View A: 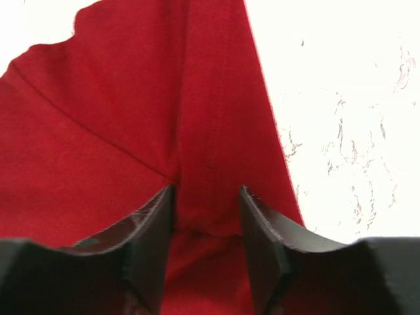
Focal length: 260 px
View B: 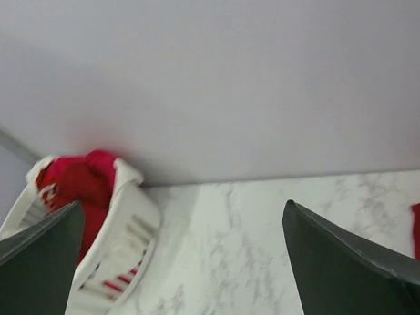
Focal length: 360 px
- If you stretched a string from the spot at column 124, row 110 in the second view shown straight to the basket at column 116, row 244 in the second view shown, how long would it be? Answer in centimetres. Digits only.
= 25.6
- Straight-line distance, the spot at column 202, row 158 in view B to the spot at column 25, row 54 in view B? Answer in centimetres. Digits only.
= 34.8
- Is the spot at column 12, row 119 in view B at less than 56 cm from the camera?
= no
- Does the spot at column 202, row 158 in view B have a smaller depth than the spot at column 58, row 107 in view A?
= no
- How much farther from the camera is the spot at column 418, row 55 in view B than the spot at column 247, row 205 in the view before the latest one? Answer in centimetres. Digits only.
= 26.7
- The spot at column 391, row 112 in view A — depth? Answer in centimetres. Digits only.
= 16.5
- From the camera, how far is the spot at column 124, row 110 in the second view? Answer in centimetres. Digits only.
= 60.3
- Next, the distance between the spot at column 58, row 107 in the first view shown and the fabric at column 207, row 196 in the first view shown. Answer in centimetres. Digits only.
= 9.7
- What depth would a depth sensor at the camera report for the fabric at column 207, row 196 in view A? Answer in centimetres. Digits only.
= 14.6
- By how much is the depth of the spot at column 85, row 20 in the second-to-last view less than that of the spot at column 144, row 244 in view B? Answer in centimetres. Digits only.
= 58.9
